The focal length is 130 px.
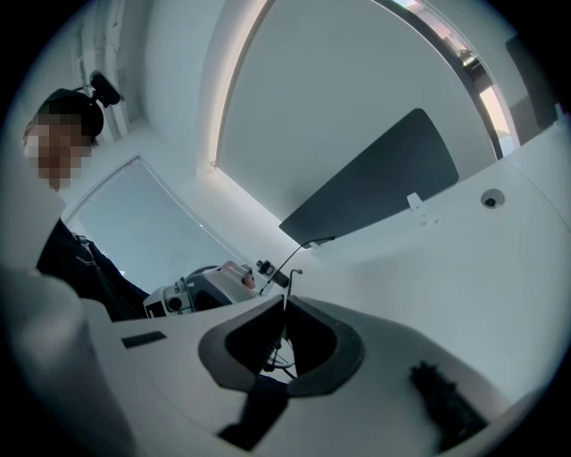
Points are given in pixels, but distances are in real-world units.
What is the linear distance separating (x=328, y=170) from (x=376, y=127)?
0.255 meters

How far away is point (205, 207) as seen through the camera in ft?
2.650

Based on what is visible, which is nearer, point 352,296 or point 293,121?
point 352,296

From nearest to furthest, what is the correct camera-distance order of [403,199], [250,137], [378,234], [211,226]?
1. [403,199]
2. [378,234]
3. [250,137]
4. [211,226]

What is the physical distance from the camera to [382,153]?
0.310 m

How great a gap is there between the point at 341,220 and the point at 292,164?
34.6cm

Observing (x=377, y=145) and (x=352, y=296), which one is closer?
(x=377, y=145)

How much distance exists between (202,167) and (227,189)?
0.783 feet

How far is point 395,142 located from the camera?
0.269m

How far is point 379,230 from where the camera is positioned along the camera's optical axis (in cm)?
44.3

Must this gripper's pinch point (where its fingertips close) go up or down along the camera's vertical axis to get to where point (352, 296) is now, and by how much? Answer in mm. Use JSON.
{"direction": "down", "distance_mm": 154}

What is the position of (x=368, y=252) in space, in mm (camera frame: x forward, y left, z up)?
(430, -289, -79)

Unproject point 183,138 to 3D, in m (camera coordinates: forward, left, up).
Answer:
(0.626, 0.653, 0.573)

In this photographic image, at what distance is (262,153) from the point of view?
635 millimetres

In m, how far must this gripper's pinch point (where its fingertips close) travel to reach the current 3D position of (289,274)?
0.726

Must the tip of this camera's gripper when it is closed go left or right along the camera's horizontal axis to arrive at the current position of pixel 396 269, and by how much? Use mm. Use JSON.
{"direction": "right", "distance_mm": 307}

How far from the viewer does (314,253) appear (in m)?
0.740

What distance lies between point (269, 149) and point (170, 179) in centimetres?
74.0

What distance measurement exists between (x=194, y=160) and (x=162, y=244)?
0.568 m

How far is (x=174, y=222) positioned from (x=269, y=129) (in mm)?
777

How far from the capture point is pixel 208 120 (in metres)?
0.539

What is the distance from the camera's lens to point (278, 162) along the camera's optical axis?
0.635 metres

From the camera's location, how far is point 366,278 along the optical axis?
37.2 cm

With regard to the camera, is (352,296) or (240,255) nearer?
(352,296)

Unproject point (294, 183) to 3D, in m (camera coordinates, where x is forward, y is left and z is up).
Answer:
(0.677, -0.041, 0.241)

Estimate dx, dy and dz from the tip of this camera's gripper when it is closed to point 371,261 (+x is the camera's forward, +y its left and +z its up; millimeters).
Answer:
(289, -285, -50)

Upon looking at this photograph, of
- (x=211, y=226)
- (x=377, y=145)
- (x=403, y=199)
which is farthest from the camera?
(x=211, y=226)
